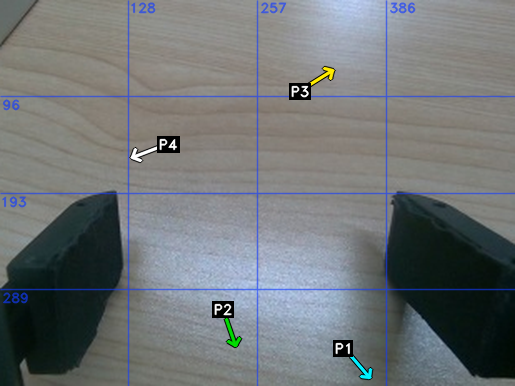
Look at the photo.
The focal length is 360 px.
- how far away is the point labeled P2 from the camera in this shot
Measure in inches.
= 3.9
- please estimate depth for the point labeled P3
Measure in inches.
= 5.9
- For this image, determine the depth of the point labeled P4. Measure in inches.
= 4.8
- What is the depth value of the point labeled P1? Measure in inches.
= 4.0
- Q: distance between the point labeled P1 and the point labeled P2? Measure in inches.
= 1.4
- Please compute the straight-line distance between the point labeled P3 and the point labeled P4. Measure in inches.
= 3.4
